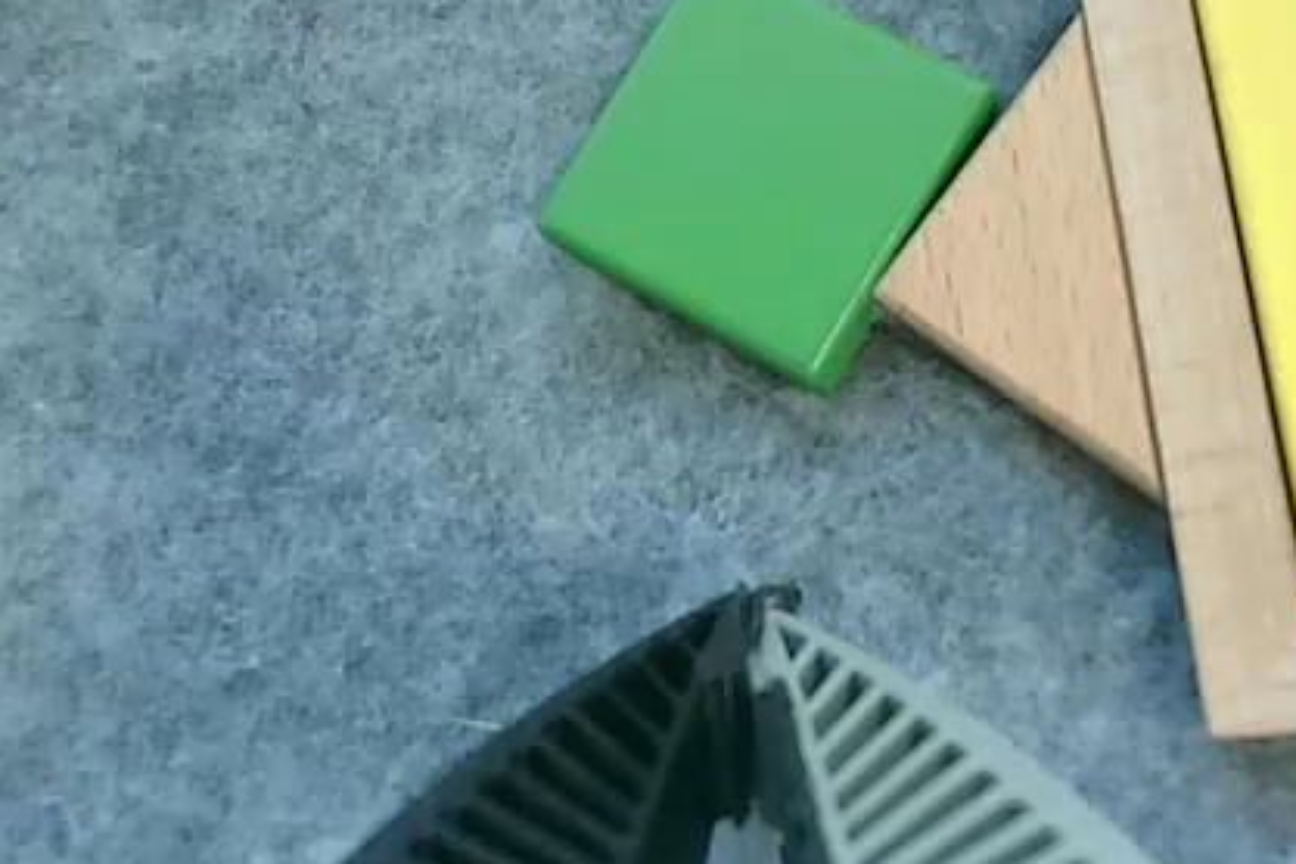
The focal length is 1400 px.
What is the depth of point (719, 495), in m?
0.152
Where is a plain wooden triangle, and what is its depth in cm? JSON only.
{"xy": [1036, 268], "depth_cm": 13.8}
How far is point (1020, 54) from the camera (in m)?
0.151
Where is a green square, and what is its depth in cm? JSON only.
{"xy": [766, 156], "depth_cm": 14.5}
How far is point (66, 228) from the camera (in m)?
0.181
